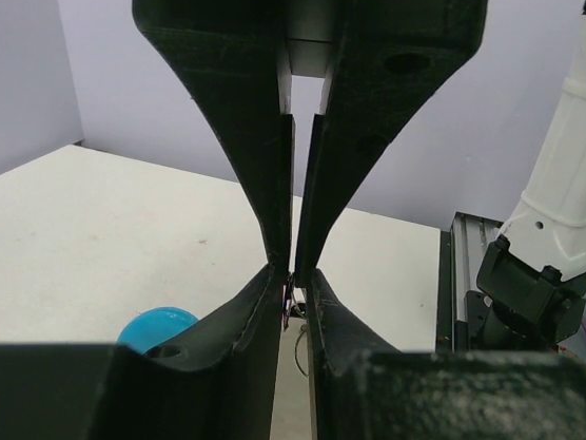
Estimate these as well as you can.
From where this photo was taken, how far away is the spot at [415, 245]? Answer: ~61.1 centimeters
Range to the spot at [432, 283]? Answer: ~53.8 centimeters
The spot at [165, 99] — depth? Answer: ~75.7 centimeters
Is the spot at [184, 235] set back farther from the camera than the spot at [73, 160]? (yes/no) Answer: no
